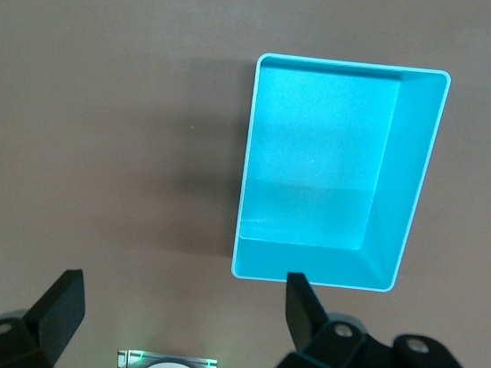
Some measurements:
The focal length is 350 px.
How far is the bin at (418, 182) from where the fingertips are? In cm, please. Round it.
41
